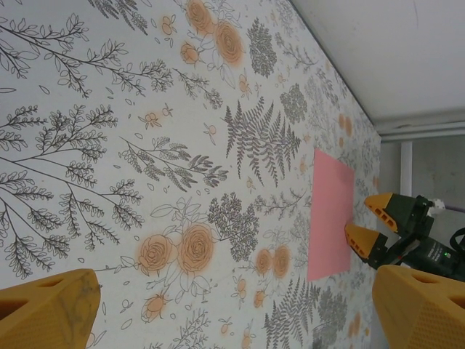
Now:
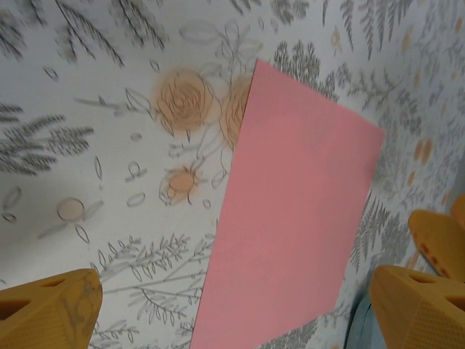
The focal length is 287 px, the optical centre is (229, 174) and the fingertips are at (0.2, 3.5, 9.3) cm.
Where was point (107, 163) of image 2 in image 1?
[109, 304]
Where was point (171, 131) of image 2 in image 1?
[147, 274]
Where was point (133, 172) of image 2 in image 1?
[125, 306]
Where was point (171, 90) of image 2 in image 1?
[146, 249]
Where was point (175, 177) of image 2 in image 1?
[151, 303]
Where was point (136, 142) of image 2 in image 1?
[126, 286]
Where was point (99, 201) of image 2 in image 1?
[104, 330]
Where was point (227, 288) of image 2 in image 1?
out of view
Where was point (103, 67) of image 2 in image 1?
[108, 247]
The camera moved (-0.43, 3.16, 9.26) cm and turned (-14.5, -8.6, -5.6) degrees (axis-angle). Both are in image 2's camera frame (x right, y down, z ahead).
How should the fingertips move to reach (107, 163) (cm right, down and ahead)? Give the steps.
Same point in image 1: (109, 304)
Lens distortion: small
With the camera's turn undone = (109, 304) rotated by (14.5, 8.6, 5.6) degrees = (156, 211)
Shift in x = 156 - 107 = 49 px
Pixels from centre = 156 - 229 = -73 px
Depth = (focal length × move right - pixels from centre × move ahead) / shift = (287 × (-0.43) - (-73) × 9.26) / 49 = (-123.41 - (-675.98)) / 49 = 552.57 / 49 = 11.3 cm
Right of the camera = (x - centre x) × depth / focal length = (107 - 229) × 11.3 / 287 = -4.8 cm
Down from the camera = (y - centre y) × depth / focal length = (163 - 174) × 11.3 / 287 = -0.4 cm
From the fingertips = (right, down, depth) - fingertips = (-4.8, -0.4, 11.3) - (0.2, 3.5, 9.3) = (-5.0, -3.9, 2.0) cm
Is that point where the fingertips would close? no
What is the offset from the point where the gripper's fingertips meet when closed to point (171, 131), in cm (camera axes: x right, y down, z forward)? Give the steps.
Same point in image 1: (147, 274)
Lens distortion: small
With the camera's turn undone = (147, 274) rotated by (14.5, 8.6, 5.6) degrees = (190, 190)
Shift in y = 190 - 131 = 59 px
Pixels from centre = 190 - 174 = 16 px
Depth = (focal length × move down - pixels from centre × move ahead) / shift = (287 × 3.16 - 16 × 9.26) / 59 = (906.92 - 148.16) / 59 = 758.76 / 59 = 12.9 cm
Right of the camera = (x - centre x) × depth / focal length = (171 - 229) × 12.9 / 287 = -2.6 cm
Down from the camera = (y - centre y) × depth / focal length = (131 - 174) × 12.9 / 287 = -1.9 cm
From the fingertips = (right, down, depth) - fingertips = (-2.6, -1.9, 12.9) - (0.2, 3.5, 9.3) = (-2.8, -5.4, 3.6) cm
Is that point where the fingertips would close? no
